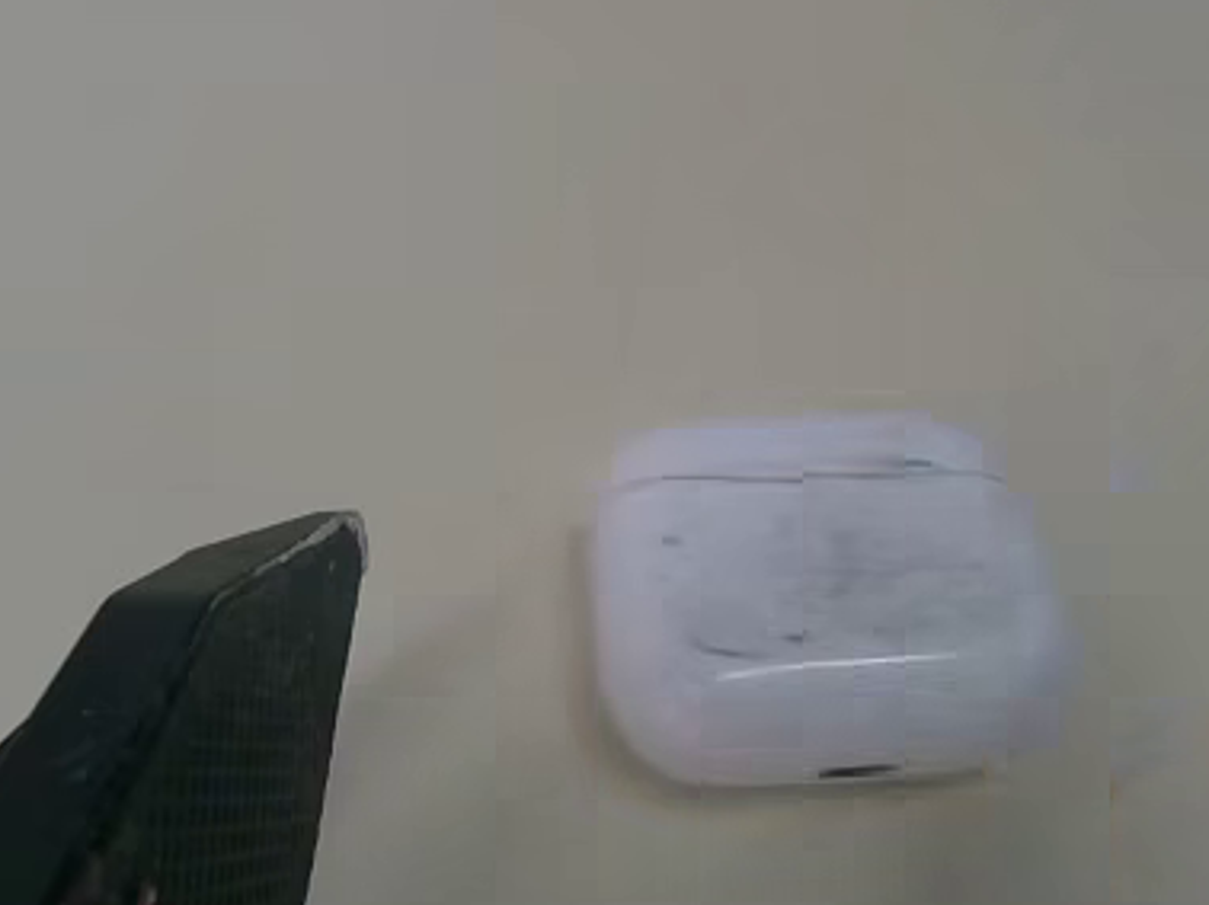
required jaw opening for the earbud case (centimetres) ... 5.0
